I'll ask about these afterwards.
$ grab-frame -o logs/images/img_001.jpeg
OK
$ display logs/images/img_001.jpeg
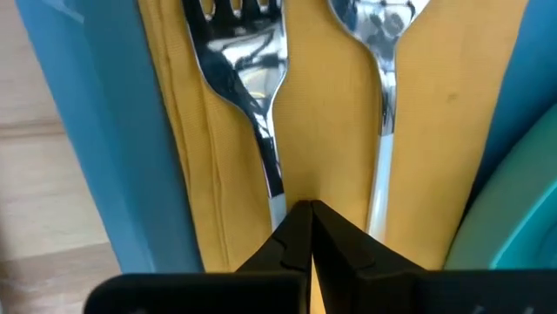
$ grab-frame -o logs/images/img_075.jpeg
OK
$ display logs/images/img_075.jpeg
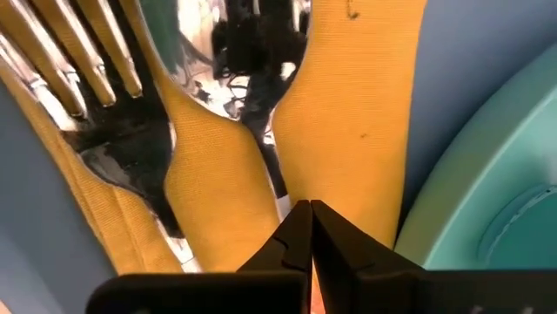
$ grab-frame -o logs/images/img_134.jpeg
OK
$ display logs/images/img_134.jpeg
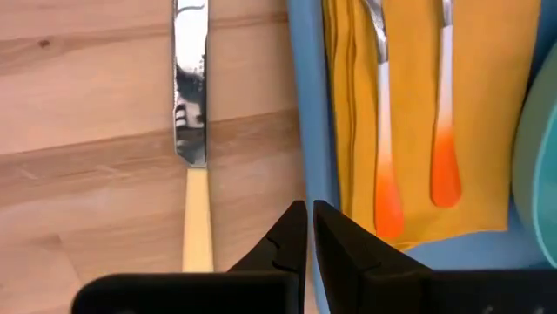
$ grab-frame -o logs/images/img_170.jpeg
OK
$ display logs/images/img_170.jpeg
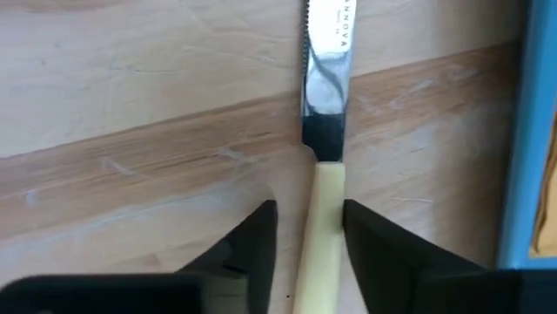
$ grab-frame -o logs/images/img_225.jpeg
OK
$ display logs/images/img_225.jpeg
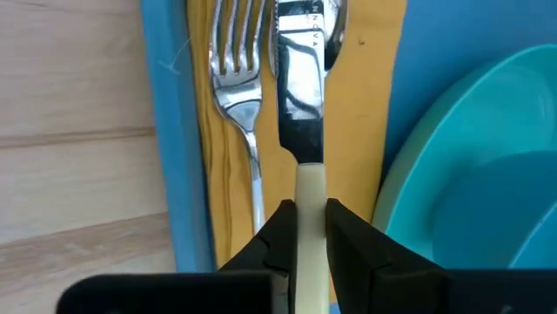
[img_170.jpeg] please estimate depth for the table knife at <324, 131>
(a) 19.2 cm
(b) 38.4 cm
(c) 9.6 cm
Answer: (c)
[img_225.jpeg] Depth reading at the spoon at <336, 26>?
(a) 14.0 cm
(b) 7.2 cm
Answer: (a)
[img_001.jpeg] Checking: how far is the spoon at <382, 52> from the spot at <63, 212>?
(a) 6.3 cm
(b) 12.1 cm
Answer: (b)
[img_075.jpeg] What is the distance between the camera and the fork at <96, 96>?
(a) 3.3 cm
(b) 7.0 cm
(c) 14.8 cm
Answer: (b)
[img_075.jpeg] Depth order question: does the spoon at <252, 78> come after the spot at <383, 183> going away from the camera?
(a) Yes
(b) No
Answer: (b)
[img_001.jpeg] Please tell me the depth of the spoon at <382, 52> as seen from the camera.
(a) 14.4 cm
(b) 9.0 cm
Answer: (b)
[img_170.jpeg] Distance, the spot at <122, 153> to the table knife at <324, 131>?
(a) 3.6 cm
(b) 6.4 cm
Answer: (b)
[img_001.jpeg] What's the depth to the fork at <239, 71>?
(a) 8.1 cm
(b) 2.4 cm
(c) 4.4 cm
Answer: (a)
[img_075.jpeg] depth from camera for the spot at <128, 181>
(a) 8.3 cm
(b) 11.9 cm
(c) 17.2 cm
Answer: (a)
